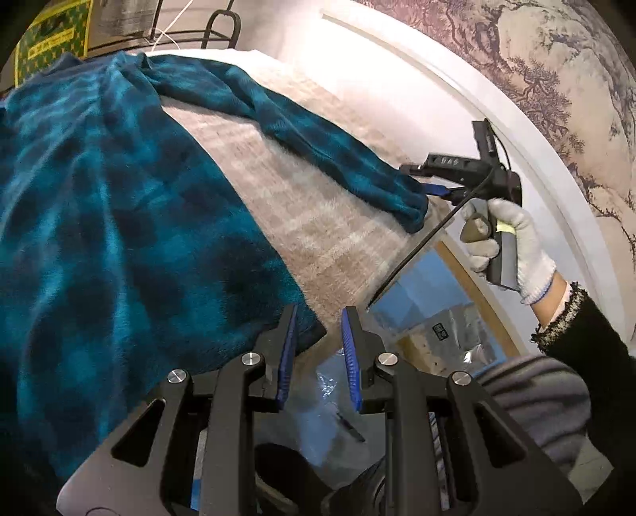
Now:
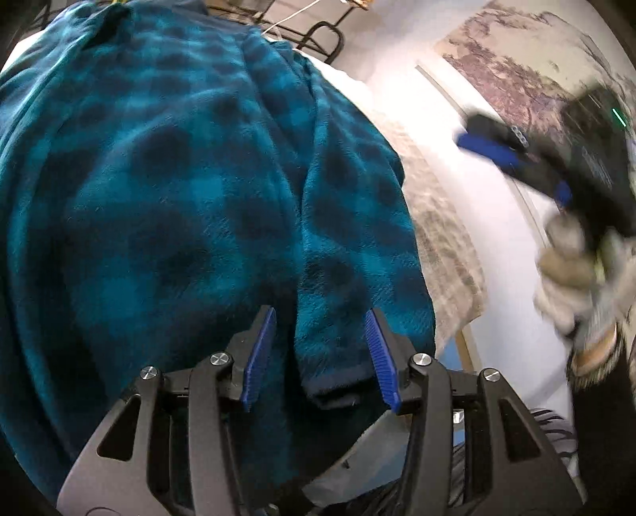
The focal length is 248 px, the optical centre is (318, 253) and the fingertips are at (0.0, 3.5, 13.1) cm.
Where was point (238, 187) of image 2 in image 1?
[65, 213]
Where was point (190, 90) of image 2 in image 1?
[48, 148]
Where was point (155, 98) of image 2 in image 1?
[24, 171]
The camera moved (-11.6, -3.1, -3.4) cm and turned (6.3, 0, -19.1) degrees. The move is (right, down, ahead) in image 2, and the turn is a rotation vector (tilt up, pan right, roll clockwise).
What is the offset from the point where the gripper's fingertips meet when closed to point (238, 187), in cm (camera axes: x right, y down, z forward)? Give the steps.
In image 1: (65, 213)
Lens distortion: too large to triangulate
Depth by eye ≈ 13.1 cm
Right of the camera ≈ -4.5 cm
Down from the camera ≈ -3.8 cm
From the fingertips = (right, down, depth) − fingertips = (-4.5, -3.8, 13.1) − (0.0, 3.5, 13.1) = (-4.5, -7.3, 0.0) cm
Between the fingers? no
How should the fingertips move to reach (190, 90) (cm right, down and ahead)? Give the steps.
In image 1: (48, 148)
Lens distortion: too large to triangulate
Depth by eye ≈ 15.1 cm
Right of the camera ≈ -10.6 cm
Down from the camera ≈ -13.6 cm
From the fingertips = (right, down, depth) − fingertips = (-10.6, -13.6, 15.1) − (0.0, 3.5, 13.1) = (-10.6, -17.1, 2.0) cm
Between the fingers? no
